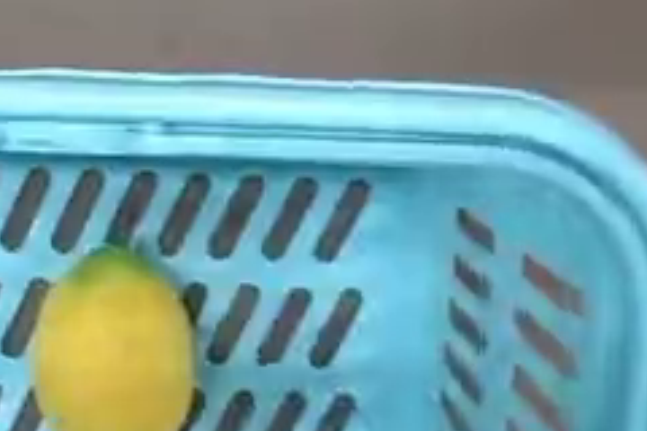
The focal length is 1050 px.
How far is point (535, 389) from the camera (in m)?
0.326
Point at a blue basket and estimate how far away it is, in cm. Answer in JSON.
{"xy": [36, 98], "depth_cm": 24.5}
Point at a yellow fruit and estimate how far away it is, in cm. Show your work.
Location: (114, 359)
Edges: (28, 351), (200, 351)
Size in pixels = 200 − 28 = 172 px
Actual size ≈ 6.7 cm
Distance from the camera = focal length × actual size ÷ size in pixels = 1050 × 6.7 ÷ 172 = 40.9 cm
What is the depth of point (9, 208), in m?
0.434
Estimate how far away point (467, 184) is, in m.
0.394
